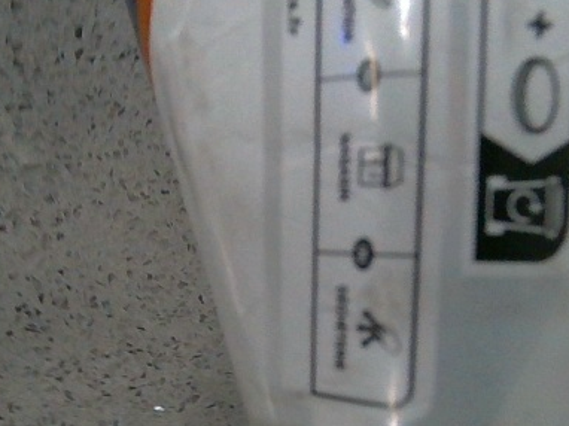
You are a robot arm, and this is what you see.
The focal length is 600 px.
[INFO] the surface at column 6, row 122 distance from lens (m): 0.16
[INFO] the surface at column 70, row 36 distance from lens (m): 0.16
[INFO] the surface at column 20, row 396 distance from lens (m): 0.16
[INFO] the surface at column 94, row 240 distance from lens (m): 0.17
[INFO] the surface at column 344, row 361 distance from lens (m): 0.06
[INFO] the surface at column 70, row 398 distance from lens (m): 0.16
